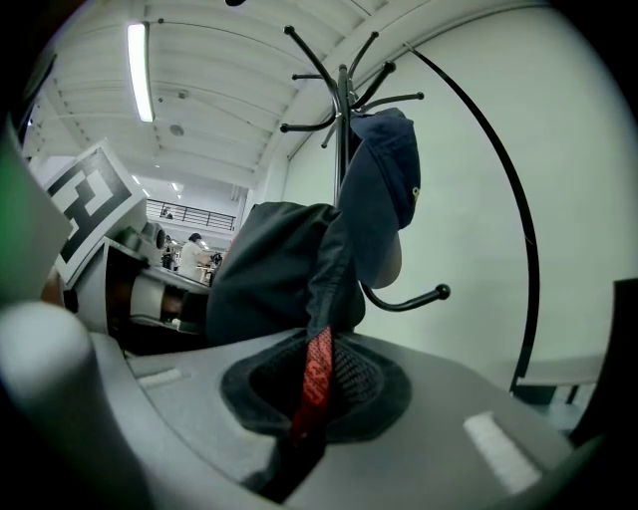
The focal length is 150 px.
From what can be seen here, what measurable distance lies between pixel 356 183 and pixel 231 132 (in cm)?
260.7

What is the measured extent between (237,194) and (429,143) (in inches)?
295.89

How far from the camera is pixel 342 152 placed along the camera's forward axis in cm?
19.5

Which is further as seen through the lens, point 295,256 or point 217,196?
point 217,196

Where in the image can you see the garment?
(268,268)

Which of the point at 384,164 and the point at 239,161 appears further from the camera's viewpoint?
the point at 239,161

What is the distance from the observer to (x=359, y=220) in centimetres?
12.4

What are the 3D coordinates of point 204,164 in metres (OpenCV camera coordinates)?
(-2.078, -1.598, 2.091)

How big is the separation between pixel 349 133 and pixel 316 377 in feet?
0.97

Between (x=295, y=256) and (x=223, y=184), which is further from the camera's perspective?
(x=223, y=184)

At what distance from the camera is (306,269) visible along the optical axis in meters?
0.11

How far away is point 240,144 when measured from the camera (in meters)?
1.91

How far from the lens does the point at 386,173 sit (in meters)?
0.12

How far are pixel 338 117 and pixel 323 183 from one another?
33.23 inches

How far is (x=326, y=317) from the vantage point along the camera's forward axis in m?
0.10

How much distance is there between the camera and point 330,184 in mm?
947

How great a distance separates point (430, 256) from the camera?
0.41m

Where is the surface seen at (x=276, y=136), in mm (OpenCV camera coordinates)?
(-555, -1487, 1603)
